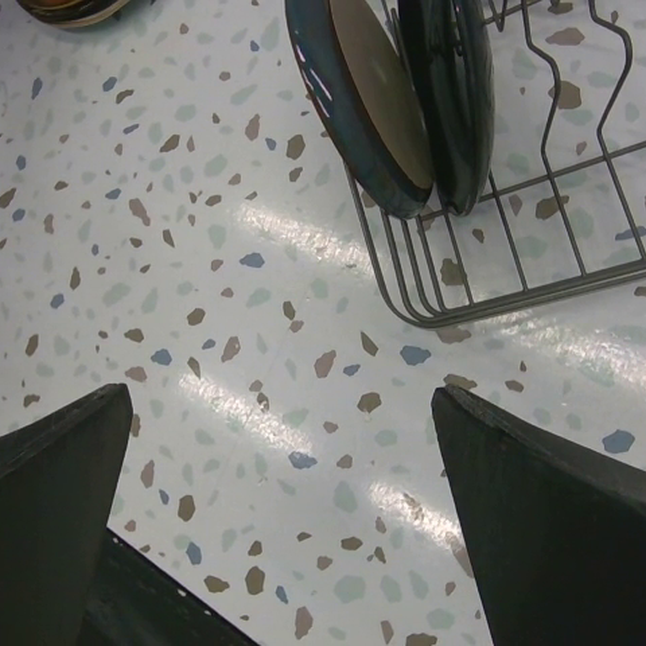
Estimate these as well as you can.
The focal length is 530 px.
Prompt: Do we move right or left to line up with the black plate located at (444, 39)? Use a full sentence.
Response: In this image, the black plate located at (444, 39) sits on the gripper's right.

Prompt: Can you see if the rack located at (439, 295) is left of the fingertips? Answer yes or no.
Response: No.

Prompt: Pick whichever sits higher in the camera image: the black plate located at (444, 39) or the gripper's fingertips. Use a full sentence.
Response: The black plate located at (444, 39) is higher in the camera image.

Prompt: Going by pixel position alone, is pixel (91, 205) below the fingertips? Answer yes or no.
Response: No.

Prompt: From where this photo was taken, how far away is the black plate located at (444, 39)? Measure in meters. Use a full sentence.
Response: The black plate located at (444, 39) has a depth from the camera of 0.221 m.

